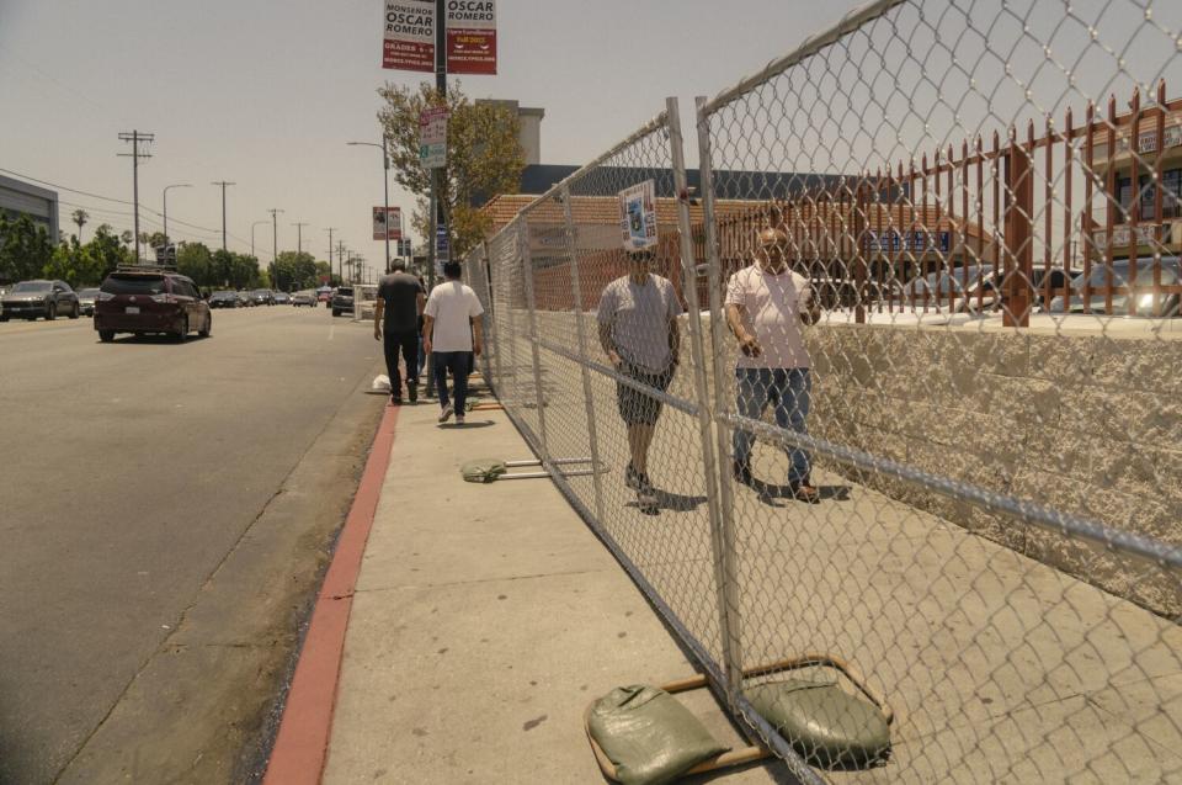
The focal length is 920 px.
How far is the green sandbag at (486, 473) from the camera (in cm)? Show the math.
Edge pixels: (460, 471), (507, 471)
True span ≈ 35.9 cm
Span in pixels = 507 − 460 = 47 px
Depth = focal length × true span ÷ span in pixels = 920 × 35.9 ÷ 47 = 702.7 cm
